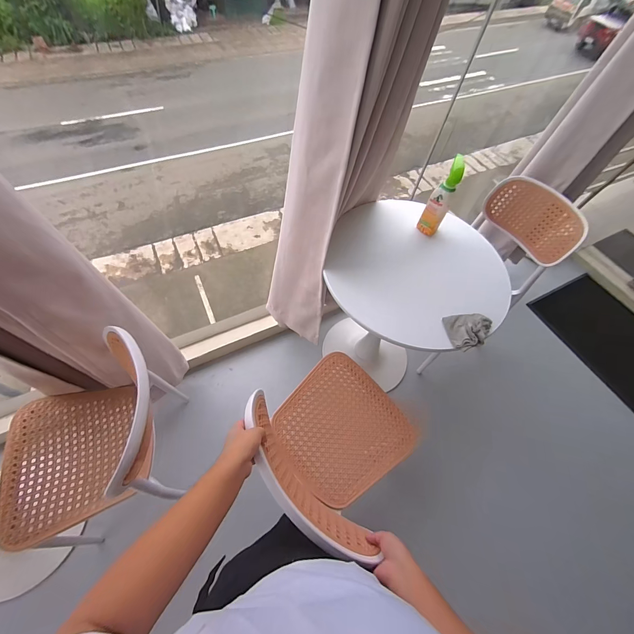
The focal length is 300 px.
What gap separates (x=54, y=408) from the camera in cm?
83.6

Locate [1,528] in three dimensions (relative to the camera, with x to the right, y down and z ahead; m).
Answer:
(-0.728, 0.489, 0.688)

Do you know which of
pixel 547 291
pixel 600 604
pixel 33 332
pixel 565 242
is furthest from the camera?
pixel 547 291

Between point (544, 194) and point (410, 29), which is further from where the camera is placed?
point (544, 194)

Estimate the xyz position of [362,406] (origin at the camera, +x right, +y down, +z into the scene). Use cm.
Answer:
(13.6, 26.8, 89.6)

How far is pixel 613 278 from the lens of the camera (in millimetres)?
1802

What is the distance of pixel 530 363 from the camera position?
1.313 meters

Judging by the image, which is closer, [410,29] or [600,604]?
[410,29]

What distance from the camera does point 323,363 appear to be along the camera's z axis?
0.941m

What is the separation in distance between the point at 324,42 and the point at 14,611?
168.4 centimetres

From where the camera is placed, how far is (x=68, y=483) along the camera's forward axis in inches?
29.93

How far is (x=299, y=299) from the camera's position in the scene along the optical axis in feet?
3.528

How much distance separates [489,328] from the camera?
0.793m

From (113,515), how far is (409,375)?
1269 mm

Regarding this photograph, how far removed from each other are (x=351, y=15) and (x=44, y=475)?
119.2cm

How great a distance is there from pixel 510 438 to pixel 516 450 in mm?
51

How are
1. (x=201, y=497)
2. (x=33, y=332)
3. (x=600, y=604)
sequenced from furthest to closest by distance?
(x=600, y=604) > (x=33, y=332) > (x=201, y=497)

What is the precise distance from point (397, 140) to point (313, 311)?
1.853 feet

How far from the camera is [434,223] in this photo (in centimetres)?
93.0

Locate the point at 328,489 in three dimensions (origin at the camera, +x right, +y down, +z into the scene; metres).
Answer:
(0.031, 0.450, 0.778)

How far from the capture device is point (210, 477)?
398 millimetres

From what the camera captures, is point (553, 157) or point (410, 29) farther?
point (553, 157)

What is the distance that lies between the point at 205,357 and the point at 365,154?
0.993 metres
